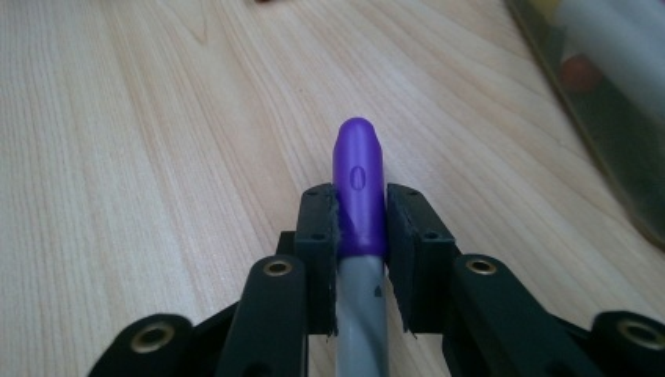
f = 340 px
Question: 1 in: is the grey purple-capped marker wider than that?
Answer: no

